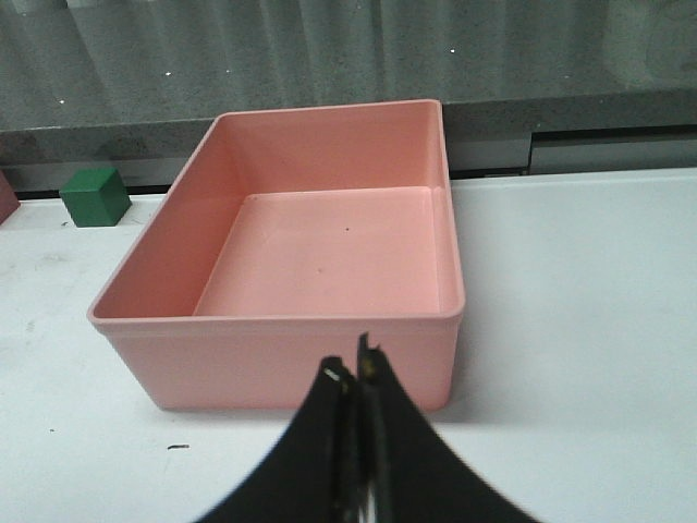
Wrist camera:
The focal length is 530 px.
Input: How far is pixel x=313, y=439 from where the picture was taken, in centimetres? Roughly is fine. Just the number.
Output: 8
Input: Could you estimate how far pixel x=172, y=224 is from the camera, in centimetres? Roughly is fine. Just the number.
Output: 46
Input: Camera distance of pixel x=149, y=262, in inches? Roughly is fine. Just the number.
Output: 16
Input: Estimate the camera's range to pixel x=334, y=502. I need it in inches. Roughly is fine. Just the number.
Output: 3
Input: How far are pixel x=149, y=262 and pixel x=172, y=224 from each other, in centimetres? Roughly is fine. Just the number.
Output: 5
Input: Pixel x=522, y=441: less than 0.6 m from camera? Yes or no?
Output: yes
